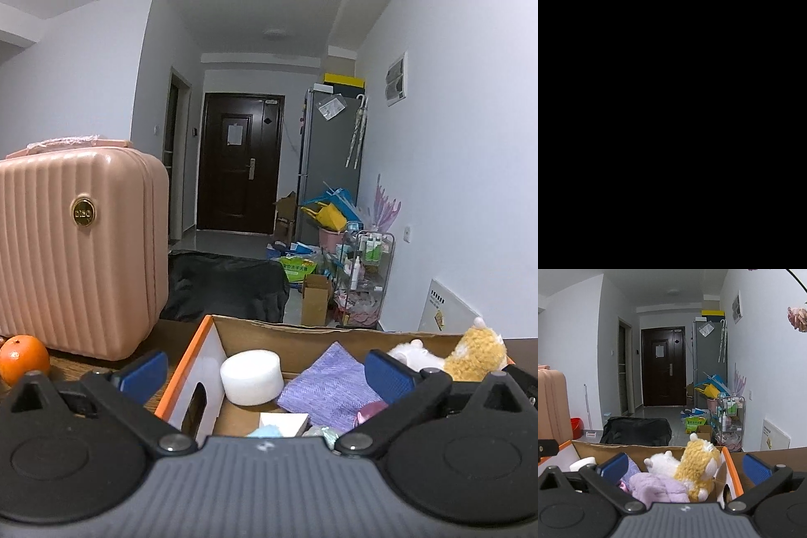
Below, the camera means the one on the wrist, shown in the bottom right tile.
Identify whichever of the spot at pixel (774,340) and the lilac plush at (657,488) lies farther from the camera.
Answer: The spot at pixel (774,340) is further away.
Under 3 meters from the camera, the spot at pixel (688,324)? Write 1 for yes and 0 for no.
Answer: 0
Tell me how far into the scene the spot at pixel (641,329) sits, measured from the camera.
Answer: Close to 4.45 meters.
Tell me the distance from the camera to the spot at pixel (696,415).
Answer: Its depth is about 2.65 meters.
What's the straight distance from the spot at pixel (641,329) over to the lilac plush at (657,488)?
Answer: It's about 4.86 meters.
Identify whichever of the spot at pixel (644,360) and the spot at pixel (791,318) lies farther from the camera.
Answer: That's the spot at pixel (644,360).
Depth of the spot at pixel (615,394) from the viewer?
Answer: Close to 3.20 meters.
